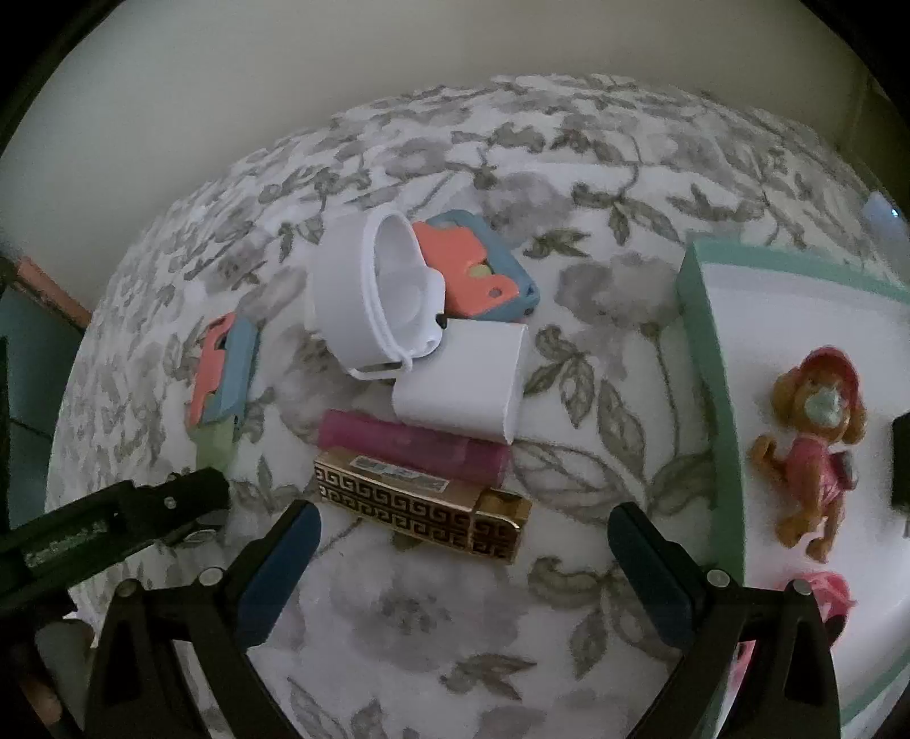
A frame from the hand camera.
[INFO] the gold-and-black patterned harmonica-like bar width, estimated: 2 centimeters.
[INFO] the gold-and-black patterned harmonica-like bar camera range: 11 centimeters.
